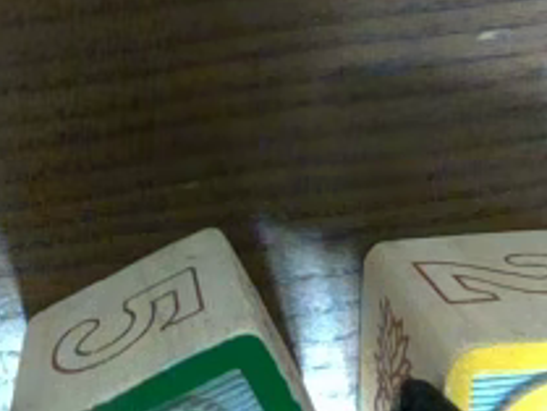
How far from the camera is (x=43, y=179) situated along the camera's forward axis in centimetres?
10.9

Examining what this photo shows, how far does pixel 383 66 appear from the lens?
0.370ft

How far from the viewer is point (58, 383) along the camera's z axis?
0.318ft

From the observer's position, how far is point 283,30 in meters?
0.108

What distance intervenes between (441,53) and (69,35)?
48 millimetres

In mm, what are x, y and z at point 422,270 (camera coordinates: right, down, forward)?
(19, 8, 112)

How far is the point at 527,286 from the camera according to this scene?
4.30 inches

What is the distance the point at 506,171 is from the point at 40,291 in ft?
0.216

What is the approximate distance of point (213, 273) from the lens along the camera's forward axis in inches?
4.17

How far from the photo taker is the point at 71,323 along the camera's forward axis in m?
0.108

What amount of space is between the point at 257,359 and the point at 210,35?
0.134 ft

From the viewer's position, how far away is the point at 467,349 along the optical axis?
96 millimetres

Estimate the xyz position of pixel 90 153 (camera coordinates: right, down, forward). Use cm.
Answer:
(-2.4, -0.7, 10.9)

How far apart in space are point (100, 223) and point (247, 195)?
0.020 meters

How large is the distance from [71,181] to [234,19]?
1.17 inches

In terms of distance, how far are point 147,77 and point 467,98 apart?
4.3cm

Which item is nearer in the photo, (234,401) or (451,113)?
(234,401)

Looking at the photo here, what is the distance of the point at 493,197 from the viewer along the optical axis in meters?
0.122

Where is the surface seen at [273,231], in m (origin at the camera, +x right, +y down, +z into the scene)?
(0.000, 0.003, 0.117)
